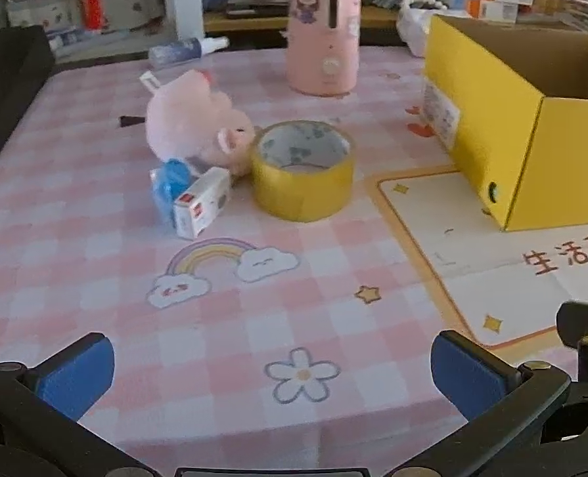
Estimate how far from the lens pixel x=282, y=48 is. Report lengths in mm. A rough figure will do. Say it as you would aloud.
Answer:
Six hundred ninety-two millimetres.
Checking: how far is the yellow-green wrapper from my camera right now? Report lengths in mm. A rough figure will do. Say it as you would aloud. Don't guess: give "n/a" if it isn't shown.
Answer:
n/a
Find a pink plush pig and give the pixel. Don't guess: give "n/a" if it isn't shown.
Answer:
x=194, y=123
Point to a pink cylinder. Don't guess: give "n/a" if it isn't shown.
Answer:
x=324, y=25
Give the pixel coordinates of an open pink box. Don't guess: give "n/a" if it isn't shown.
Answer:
n/a
Which is the far one, pixel x=146, y=27 or the small white box located at x=201, y=201? Don't guess: give "n/a" if it isn't shown.
Answer:
Pixel x=146, y=27.
